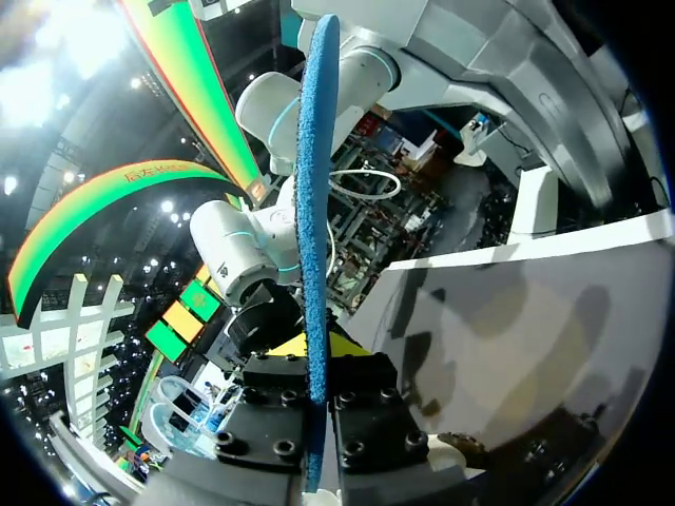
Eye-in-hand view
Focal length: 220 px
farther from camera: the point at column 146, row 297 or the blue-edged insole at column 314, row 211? The point at column 146, row 297
